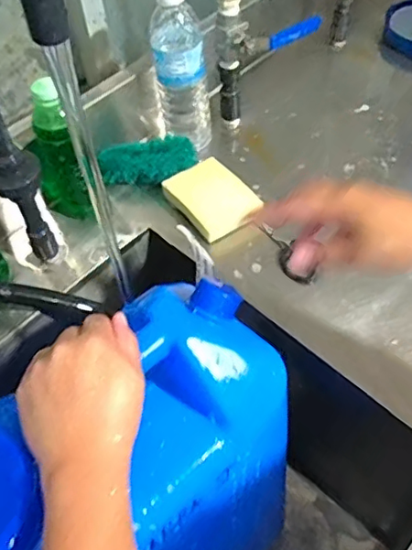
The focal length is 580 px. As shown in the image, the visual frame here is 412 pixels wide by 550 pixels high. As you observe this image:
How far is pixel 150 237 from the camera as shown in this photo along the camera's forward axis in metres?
0.698

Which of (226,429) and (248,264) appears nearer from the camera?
(226,429)

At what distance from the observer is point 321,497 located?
843 millimetres

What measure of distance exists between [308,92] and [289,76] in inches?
1.54

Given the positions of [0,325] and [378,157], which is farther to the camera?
[378,157]

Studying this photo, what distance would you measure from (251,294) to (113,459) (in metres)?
0.312

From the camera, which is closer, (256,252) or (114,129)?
(256,252)

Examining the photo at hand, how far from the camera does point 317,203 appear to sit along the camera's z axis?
1.439 feet

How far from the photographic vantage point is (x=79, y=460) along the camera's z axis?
0.356 m

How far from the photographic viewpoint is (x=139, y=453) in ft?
1.476

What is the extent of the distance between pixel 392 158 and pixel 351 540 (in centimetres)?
52.9

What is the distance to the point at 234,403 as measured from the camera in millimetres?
450

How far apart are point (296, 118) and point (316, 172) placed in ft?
0.373

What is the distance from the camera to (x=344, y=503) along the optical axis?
0.830 meters

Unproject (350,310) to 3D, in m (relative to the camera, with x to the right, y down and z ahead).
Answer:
(0.155, 0.038, 0.622)

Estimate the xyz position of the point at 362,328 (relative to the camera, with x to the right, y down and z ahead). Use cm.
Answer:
(16.5, 5.7, 60.9)

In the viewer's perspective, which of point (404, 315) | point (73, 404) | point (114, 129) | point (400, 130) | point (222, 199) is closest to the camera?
point (73, 404)

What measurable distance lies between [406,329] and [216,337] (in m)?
0.256

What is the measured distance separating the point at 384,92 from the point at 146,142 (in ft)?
1.213

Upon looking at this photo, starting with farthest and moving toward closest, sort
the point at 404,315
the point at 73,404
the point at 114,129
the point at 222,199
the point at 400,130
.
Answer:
the point at 114,129, the point at 400,130, the point at 222,199, the point at 404,315, the point at 73,404

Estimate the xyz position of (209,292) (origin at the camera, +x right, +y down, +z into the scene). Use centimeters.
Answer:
(0.3, 1.4, 46.9)

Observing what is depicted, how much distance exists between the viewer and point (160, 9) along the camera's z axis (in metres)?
0.639

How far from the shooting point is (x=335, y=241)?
1.395 feet
